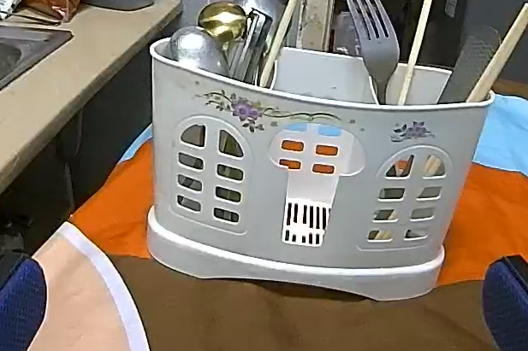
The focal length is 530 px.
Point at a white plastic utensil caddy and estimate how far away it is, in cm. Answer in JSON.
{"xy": [313, 184], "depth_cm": 26.5}
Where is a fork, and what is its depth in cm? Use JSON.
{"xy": [380, 52], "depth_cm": 30.2}
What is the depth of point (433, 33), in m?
1.432
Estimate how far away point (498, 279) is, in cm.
10.0
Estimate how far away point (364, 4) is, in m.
0.310
